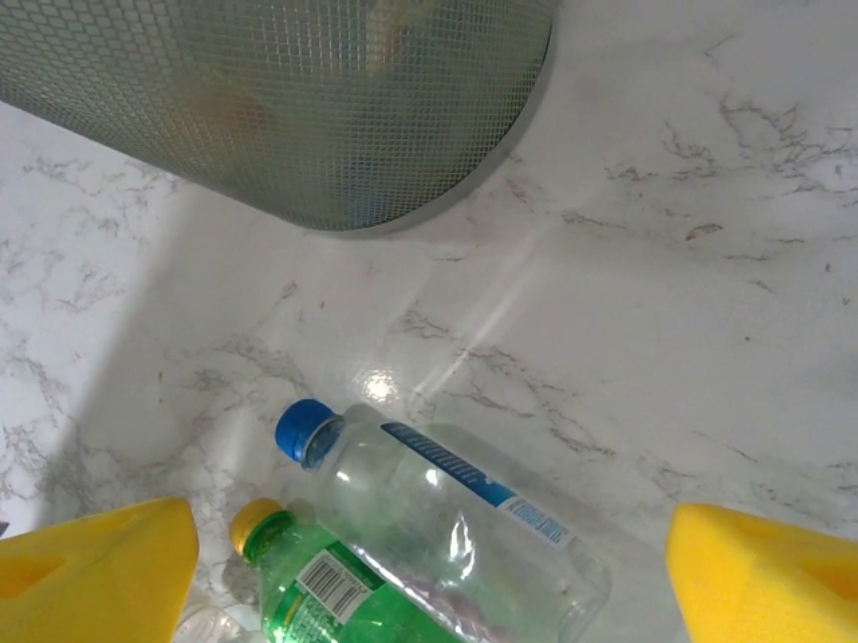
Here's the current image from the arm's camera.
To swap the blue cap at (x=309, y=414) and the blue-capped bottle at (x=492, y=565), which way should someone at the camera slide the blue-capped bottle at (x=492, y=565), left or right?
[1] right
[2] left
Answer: [2] left
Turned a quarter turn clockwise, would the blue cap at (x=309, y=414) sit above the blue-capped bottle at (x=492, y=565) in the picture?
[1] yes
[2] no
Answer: [1] yes
